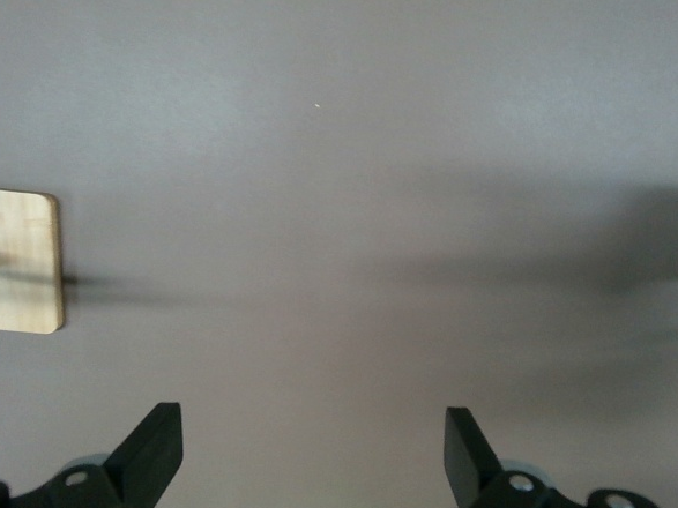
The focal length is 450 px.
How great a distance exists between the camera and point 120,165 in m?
0.475

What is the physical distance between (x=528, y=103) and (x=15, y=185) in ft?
1.808

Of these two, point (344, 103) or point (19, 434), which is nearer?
point (344, 103)

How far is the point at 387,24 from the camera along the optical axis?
0.448 m

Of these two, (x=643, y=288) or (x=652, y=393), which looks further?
(x=652, y=393)

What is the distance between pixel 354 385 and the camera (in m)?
0.542

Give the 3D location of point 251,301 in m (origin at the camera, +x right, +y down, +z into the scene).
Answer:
(-0.101, 0.055, 0.515)

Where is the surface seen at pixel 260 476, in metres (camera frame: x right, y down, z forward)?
(-0.102, 0.288, 0.571)

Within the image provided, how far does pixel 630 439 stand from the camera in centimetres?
56.9

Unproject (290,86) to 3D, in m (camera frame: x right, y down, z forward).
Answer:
(-0.050, -0.172, 0.460)

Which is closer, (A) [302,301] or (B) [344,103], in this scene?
(B) [344,103]

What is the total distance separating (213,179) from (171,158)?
48 millimetres

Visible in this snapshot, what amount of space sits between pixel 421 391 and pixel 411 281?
5.67 inches

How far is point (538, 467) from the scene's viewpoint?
57.5 centimetres

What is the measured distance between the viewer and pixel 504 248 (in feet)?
1.659

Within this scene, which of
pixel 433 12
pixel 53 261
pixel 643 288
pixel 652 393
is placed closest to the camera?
pixel 433 12

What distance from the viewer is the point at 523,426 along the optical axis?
56.1 cm

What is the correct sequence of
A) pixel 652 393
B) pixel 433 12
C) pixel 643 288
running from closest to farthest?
1. pixel 433 12
2. pixel 643 288
3. pixel 652 393

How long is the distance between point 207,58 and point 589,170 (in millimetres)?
422

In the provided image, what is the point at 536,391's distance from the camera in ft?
1.805

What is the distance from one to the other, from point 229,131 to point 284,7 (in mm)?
132

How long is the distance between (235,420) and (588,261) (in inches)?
18.25

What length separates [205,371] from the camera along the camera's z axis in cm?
53.4
